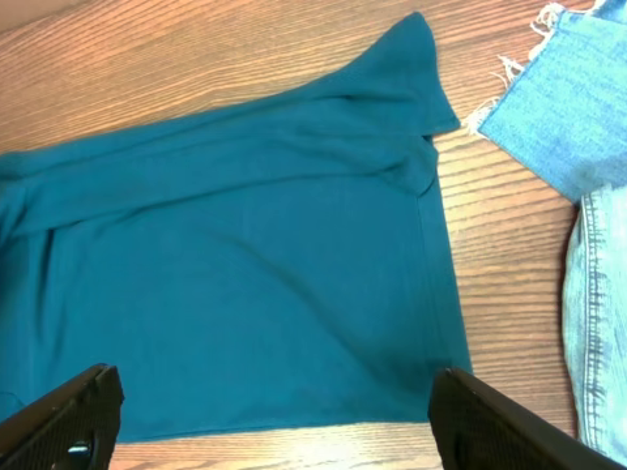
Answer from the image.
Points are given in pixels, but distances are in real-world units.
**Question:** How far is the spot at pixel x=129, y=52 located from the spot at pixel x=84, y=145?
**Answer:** ~120mm

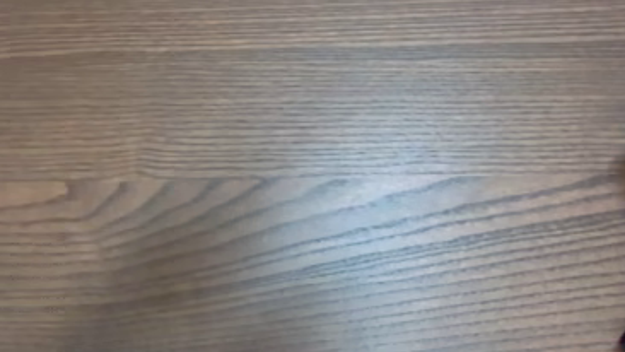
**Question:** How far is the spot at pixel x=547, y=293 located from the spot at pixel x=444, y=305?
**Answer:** ~70mm

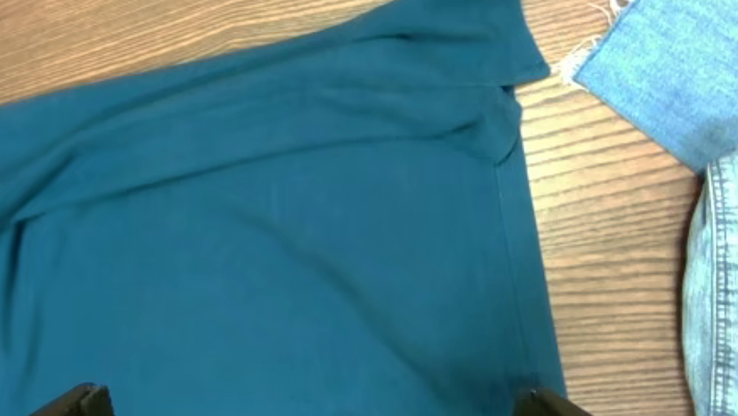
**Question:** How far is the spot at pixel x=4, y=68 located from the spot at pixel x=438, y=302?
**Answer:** ~454mm

